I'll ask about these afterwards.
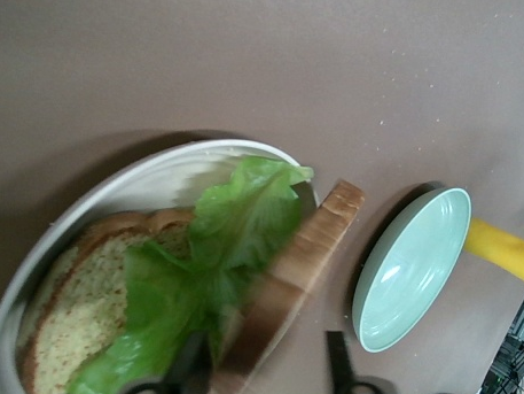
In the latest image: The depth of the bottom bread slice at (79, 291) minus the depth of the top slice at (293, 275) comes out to 0.04 metres.
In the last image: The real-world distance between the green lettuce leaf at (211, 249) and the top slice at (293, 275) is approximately 0.08 metres.
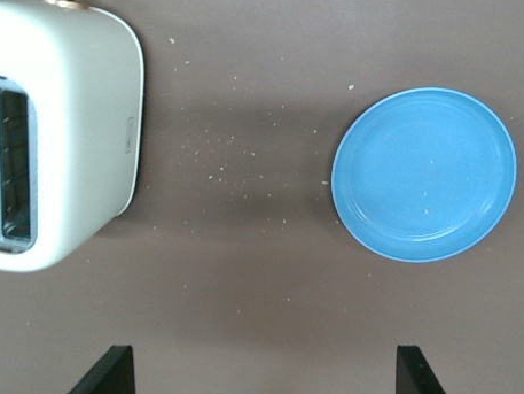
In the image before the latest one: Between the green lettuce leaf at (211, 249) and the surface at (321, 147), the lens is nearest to the green lettuce leaf at (211, 249).
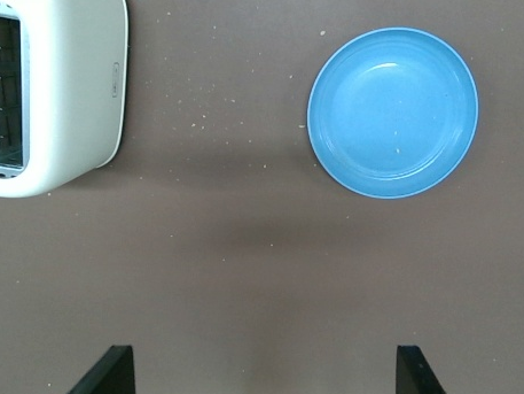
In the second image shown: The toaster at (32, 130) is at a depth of 0.35 metres.
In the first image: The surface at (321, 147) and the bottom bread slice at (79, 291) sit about 0.18 metres from each other.
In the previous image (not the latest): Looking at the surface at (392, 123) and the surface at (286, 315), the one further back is the surface at (286, 315).
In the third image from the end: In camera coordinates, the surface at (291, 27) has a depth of 0.25 metres.
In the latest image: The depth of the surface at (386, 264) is 0.59 metres.
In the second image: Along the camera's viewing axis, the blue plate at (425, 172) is 0.49 metres out.
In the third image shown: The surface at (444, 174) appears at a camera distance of 0.52 metres.
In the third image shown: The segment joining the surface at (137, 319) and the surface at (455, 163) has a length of 0.48 metres.
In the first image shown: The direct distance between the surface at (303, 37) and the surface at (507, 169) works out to 0.51 metres.
